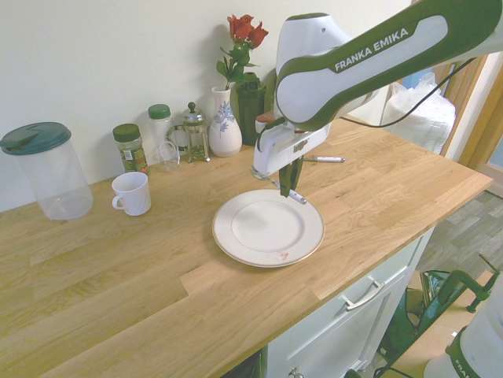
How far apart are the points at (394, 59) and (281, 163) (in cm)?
29.3
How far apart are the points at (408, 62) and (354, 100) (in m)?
0.116
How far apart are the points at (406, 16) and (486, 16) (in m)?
0.065
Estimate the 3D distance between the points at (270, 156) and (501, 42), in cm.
33.8
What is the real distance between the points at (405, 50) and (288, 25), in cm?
21.9
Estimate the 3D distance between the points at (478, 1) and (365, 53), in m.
0.100
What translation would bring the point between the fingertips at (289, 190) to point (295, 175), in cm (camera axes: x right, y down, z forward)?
0.8, -3.2, -3.2
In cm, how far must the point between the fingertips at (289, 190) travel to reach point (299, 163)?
7.4
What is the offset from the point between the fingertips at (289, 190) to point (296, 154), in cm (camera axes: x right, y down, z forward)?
0.4, -7.0, -8.3
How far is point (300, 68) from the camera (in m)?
0.390
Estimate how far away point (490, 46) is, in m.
0.294
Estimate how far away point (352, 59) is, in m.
0.345
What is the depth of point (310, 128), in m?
0.429
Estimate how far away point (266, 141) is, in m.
0.539
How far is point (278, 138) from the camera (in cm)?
54.4
